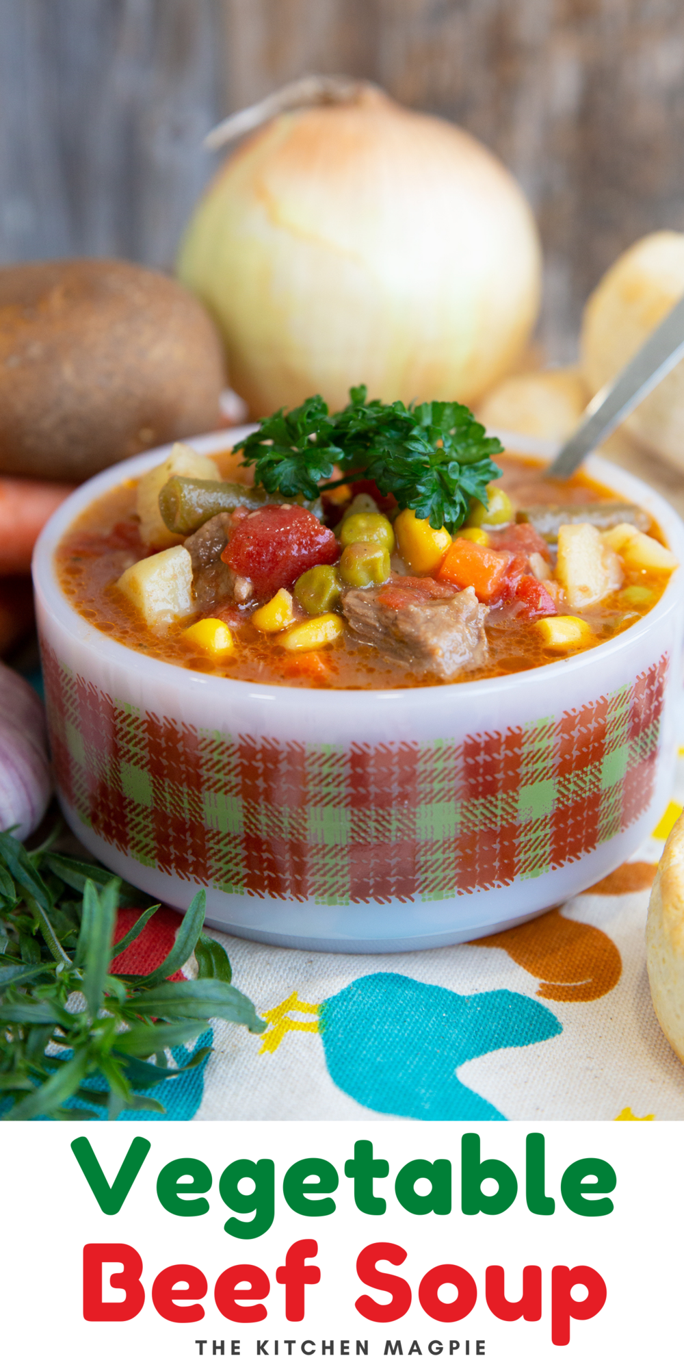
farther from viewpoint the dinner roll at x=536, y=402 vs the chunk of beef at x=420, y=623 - the dinner roll
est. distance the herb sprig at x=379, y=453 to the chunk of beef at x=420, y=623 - 4.5 cm
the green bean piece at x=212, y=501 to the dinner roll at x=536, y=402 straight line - 13.4 cm
